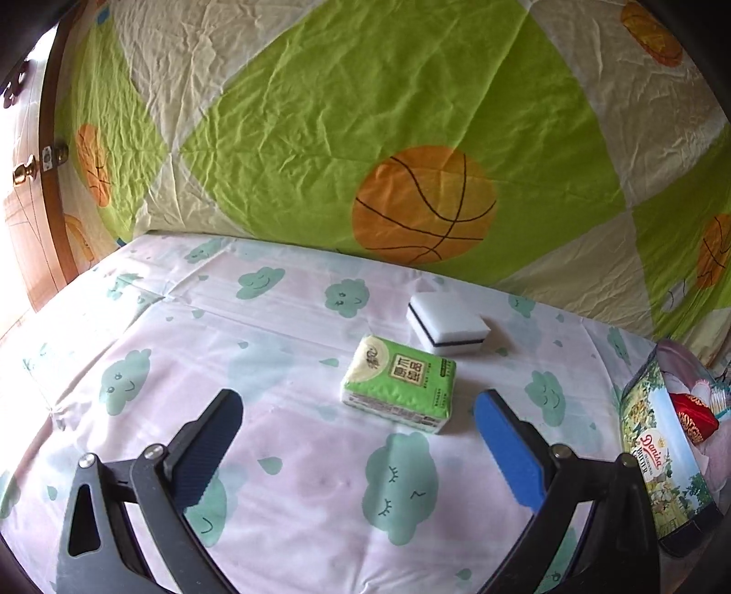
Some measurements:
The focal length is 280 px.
the green tissue pack at pixel column 399, row 389 depth: 16.1 centimetres
the basketball-print sheet at pixel column 365, row 136 observed depth: 22.6 centimetres
point column 410, row 98/point column 466, row 433 farther from lens: Point column 410, row 98
the cloud-print sheet at pixel column 182, row 365 camera depth: 18.1 centimetres
3D dist the green tissue pack at pixel column 399, row 389 to the basketball-print sheet at pixel column 365, row 136: 22.1 centimetres
deeper of point column 218, row 305 and point column 176, row 206: Point column 176, row 206
point column 425, row 530 compared to point column 150, row 161, nearer: Point column 425, row 530
point column 237, row 287 range from camera: 27.4 centimetres
